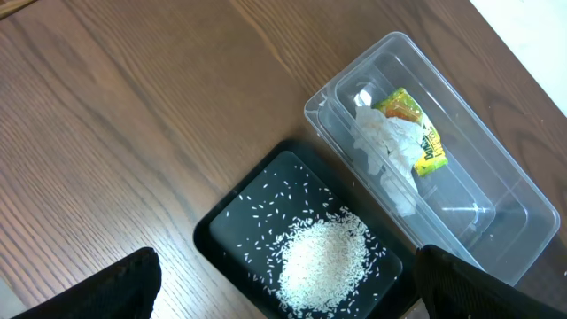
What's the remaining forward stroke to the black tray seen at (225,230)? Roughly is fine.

24cm

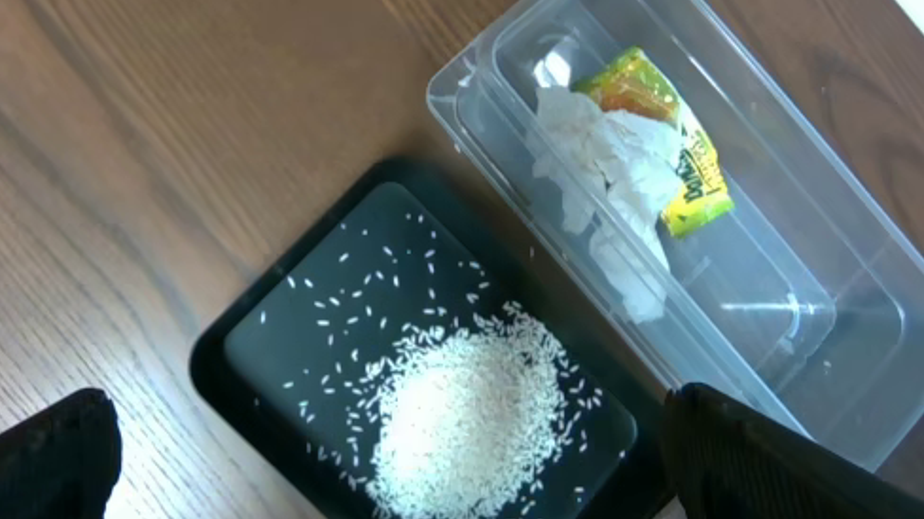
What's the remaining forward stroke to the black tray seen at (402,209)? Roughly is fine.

30cm

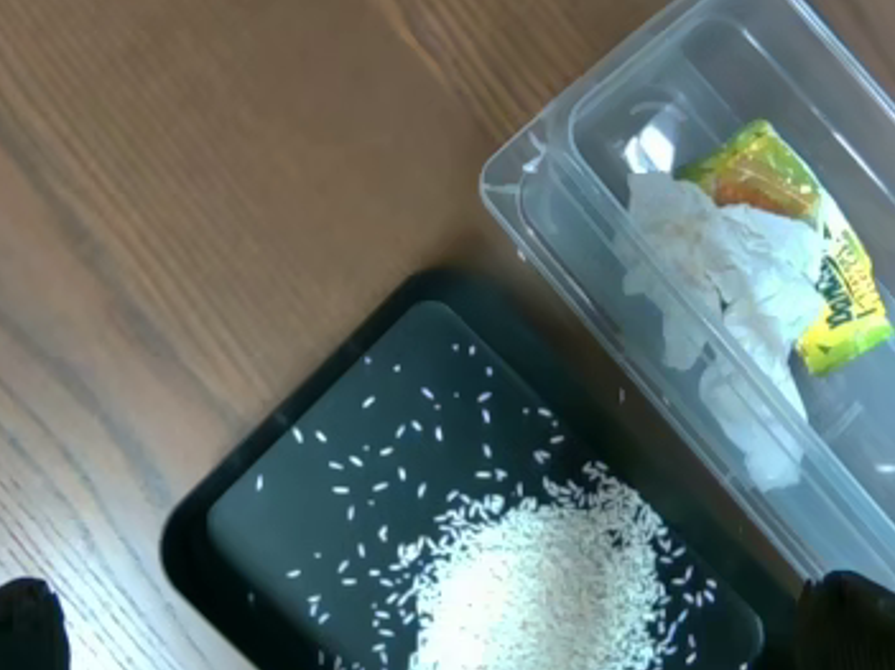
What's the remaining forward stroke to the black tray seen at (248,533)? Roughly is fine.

24cm

